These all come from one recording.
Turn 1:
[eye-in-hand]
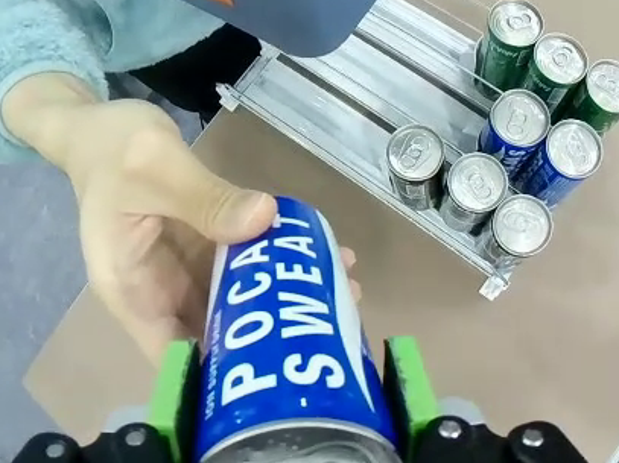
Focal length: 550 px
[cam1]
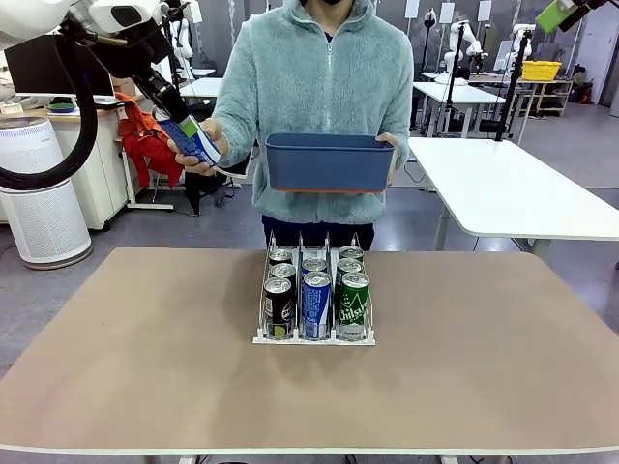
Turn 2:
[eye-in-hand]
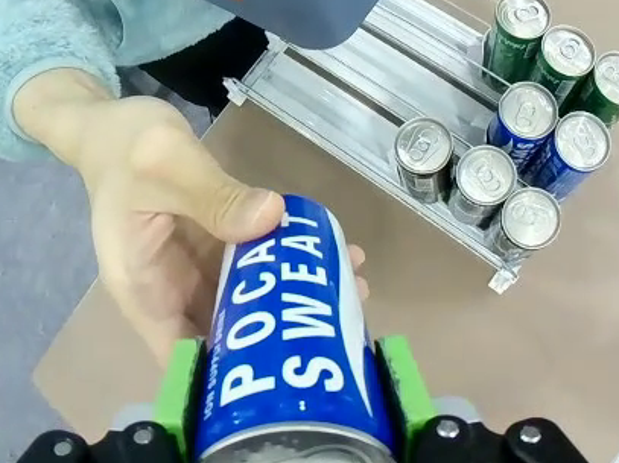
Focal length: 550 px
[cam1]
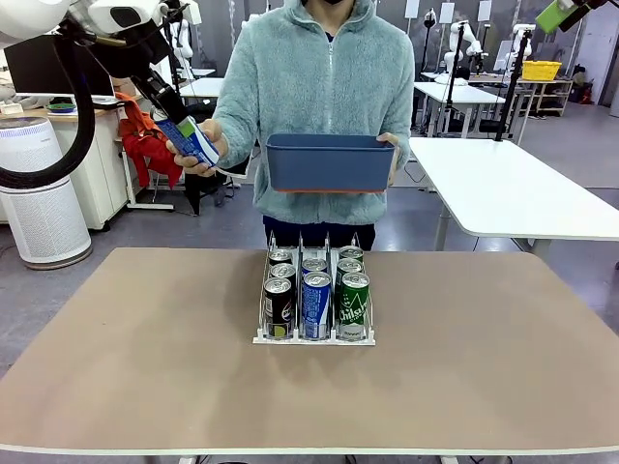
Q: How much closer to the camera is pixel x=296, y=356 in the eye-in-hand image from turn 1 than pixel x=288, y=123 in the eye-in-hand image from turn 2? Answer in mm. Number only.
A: 483
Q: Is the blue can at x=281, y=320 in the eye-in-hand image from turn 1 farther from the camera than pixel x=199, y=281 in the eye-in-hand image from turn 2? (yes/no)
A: no
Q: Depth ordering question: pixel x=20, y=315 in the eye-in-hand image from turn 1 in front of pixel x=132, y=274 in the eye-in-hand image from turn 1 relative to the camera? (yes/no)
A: no
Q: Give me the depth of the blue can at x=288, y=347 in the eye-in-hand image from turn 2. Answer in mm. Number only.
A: 127
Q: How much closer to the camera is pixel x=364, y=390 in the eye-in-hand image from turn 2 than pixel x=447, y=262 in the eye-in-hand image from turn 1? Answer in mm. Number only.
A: 439
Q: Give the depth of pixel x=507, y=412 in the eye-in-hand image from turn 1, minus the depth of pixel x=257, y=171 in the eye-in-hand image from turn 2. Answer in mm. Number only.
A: -81
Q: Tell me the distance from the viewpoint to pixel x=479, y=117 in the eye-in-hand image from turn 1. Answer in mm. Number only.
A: 575
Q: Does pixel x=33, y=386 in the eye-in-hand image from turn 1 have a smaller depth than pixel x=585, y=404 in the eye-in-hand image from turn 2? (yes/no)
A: no
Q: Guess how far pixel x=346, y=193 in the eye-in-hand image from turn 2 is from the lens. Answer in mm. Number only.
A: 588
